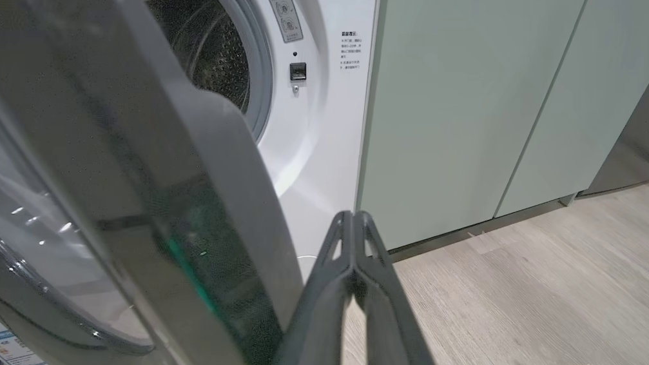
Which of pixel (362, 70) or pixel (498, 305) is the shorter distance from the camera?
Pretty sure it's pixel (362, 70).
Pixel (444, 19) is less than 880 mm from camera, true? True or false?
True
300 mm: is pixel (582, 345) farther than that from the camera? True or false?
True
